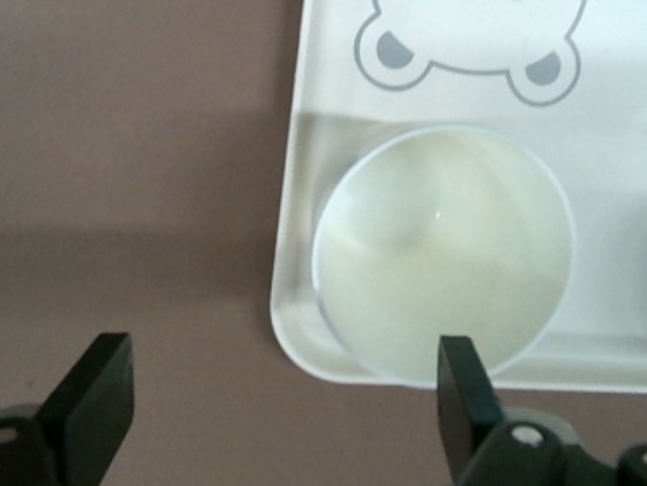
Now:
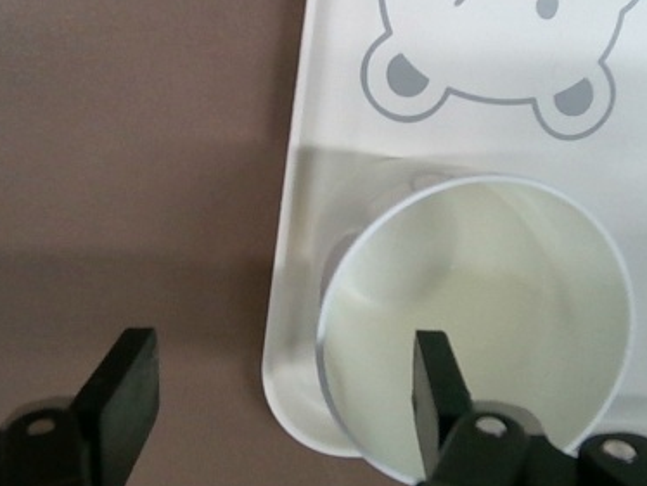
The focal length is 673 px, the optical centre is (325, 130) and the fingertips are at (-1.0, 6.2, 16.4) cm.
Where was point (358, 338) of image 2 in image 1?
[355, 279]
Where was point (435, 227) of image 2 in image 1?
[419, 183]
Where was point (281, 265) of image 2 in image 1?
[285, 217]
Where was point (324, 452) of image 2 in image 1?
[326, 377]
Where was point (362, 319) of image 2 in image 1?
[358, 263]
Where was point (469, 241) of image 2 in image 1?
[450, 196]
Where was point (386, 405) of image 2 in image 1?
[380, 331]
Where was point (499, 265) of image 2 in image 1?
[474, 213]
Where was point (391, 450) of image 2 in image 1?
[385, 364]
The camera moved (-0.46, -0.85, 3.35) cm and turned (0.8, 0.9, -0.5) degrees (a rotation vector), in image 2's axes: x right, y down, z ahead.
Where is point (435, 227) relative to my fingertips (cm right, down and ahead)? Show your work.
In image 1: (419, 183)
Lens distortion: small
Corrected for the turn = (419, 183) rotated by (-0.8, -0.9, 0.5) degrees = (408, 193)
Parallax in y = 193 − 227 = -34 px
Pixels from centre = 193 − 130 = 63 px
Depth = (focal length × move down − pixels from centre × move ahead) ÷ parallax = (673 × (-0.85) − 63 × 3.35) ÷ (-34) = (-572.05 − 211.05) ÷ (-34) = -783.1 ÷ (-34) = 23.0 cm
Right of the camera = (x − centre x) × depth ÷ focal length = (435 − 325) × 23.0 ÷ 673 = 3.8 cm
Down from the camera = (y − centre y) × depth ÷ focal length = (227 − 130) × 23.0 ÷ 673 = 3.3 cm
From the fingertips = (right, down, depth) − fingertips = (3.8, 3.3, 23.0) − (-1.0, 6.2, 16.4) = (4.8, -2.9, 6.6) cm
Between the fingers? no
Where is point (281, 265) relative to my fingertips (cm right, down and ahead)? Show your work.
In image 1: (285, 217)
Lens distortion: small
Corrected for the turn = (285, 217) rotated by (-0.8, -0.9, 0.5) degrees = (273, 226)
Parallax in y = 226 − 265 = -39 px
Pixels from centre = 226 − 130 = 96 px
Depth = (focal length × move down − pixels from centre × move ahead) ÷ parallax = (673 × (-0.85) − 96 × 3.35) ÷ (-39) = (-572.05 − 321.6) ÷ (-39) = -893.65 ÷ (-39) = 22.9 cm
Right of the camera = (x − centre x) × depth ÷ focal length = (281 − 325) × 22.9 ÷ 673 = -1.5 cm
Down from the camera = (y − centre y) × depth ÷ focal length = (265 − 130) × 22.9 ÷ 673 = 4.6 cm
From the fingertips = (right, down, depth) − fingertips = (-1.5, 4.6, 22.9) − (-1.0, 6.2, 16.4) = (-0.5, -1.6, 6.5) cm
Between the fingers? no
